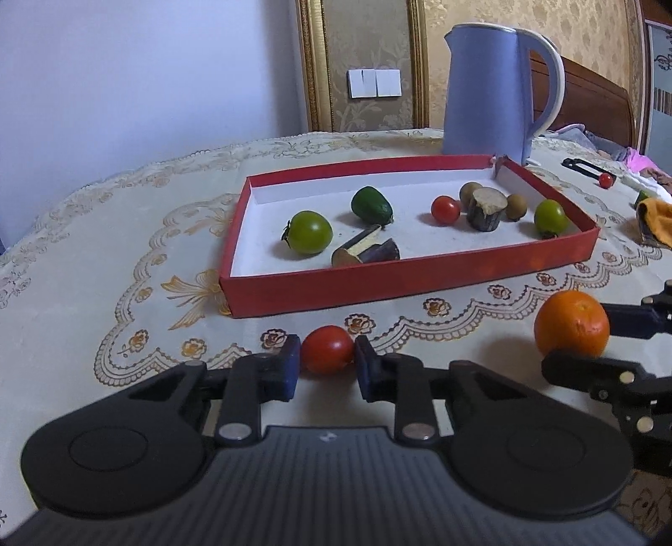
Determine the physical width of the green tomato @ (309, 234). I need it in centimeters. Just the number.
3.5

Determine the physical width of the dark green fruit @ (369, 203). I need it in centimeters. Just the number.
4.0

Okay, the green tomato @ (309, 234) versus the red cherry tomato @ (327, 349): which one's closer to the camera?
red cherry tomato

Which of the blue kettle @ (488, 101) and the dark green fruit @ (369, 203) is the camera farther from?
blue kettle

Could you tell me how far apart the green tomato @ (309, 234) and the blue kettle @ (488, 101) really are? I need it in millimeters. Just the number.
350

